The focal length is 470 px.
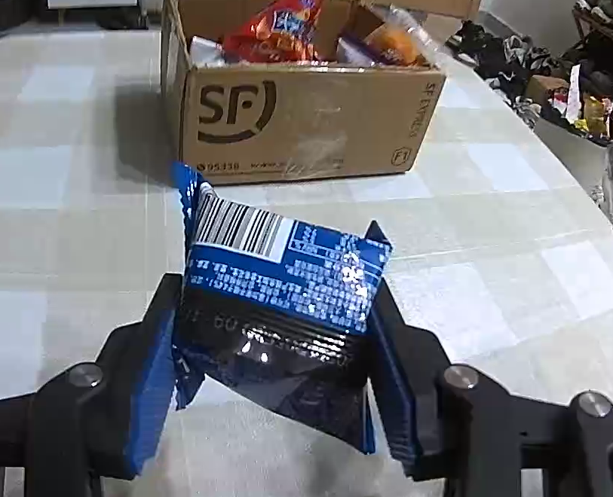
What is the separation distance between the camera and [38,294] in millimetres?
275

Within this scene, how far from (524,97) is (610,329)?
1.503 meters

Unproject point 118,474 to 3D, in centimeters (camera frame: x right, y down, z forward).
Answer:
(-3.0, 3.9, 6.6)

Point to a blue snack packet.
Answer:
(283, 290)

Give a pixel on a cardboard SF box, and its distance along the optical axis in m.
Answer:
(309, 117), 0.350 m

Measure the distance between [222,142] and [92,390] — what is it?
0.961 ft

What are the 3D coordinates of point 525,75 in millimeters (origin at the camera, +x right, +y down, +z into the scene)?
(939, -688, 1708)

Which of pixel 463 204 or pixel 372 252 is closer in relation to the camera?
pixel 372 252

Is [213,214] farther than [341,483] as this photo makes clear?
No

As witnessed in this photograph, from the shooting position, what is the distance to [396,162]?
1.369 ft

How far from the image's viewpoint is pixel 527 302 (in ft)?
1.161

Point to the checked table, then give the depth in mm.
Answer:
(23,239), 300 mm

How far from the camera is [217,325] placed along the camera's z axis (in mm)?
108

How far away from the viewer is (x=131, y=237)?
0.326 metres

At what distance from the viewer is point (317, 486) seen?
0.235 metres

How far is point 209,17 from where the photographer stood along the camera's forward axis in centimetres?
41.3

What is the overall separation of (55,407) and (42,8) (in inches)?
80.20

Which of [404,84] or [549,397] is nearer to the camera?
[549,397]

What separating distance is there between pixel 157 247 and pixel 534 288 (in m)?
0.307

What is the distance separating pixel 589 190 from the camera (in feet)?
3.496
